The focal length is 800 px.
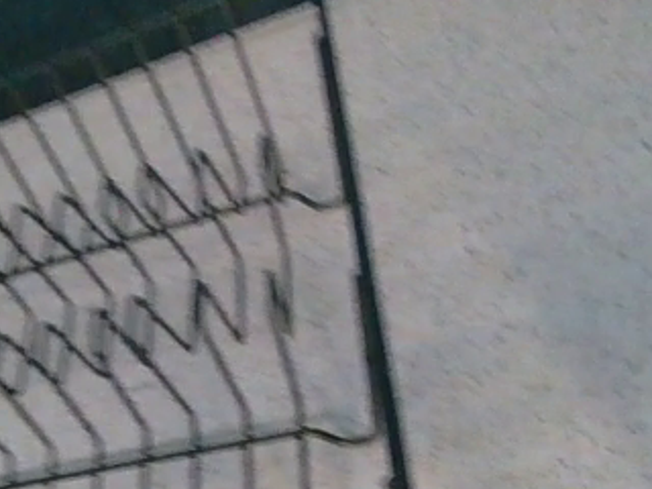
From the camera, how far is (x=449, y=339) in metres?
0.388

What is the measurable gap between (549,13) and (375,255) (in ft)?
0.644

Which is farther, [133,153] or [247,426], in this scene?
[133,153]

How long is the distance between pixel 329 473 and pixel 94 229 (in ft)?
0.691

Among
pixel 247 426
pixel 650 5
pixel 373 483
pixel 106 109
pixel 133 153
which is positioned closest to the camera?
pixel 373 483

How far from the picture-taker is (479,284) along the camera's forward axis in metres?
0.404

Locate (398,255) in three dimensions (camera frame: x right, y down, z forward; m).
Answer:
(0.037, 0.007, 0.428)

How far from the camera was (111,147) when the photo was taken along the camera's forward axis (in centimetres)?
55.5

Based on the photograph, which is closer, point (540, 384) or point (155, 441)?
point (540, 384)

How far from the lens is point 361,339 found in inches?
15.74

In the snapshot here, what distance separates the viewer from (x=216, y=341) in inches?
16.70

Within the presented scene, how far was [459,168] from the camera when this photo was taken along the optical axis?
455mm

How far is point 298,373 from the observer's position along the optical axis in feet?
1.305

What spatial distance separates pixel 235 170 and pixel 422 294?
0.159 meters

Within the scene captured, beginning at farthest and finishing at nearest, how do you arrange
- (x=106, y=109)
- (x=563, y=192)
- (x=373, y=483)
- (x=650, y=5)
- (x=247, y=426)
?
(x=106, y=109), (x=650, y=5), (x=563, y=192), (x=247, y=426), (x=373, y=483)

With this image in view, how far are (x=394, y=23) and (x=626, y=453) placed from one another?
32.7 cm

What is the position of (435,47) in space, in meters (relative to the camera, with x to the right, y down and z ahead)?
(0.066, -0.121, 0.524)

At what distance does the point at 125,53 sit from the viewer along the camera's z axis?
1.961 feet

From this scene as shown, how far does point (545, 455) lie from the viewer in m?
0.340

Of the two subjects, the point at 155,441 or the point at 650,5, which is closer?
the point at 155,441

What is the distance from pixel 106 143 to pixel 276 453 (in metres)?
0.285

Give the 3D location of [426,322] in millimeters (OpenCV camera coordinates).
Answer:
(49, 39, 397)

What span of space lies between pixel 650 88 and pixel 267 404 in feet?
0.865
